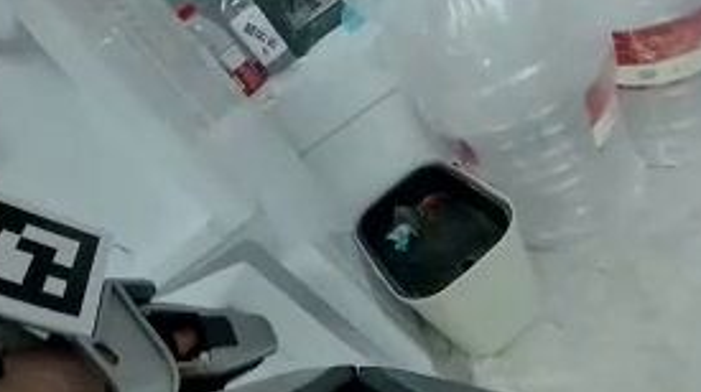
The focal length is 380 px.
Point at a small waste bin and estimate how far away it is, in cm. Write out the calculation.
Position in the image: (439, 238)
Edge pixels: (392, 190), (528, 325)
Span in pixels = √((528 − 392)² + (325 − 190)²) = 192 px
Physical span ≈ 28.2 cm
Distance from the camera = focal length × physical span ÷ span in pixels = 380 × 28.2 ÷ 192 = 55.8 cm
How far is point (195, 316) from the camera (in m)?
0.20
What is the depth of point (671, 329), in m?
0.38
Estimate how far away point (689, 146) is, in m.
0.50
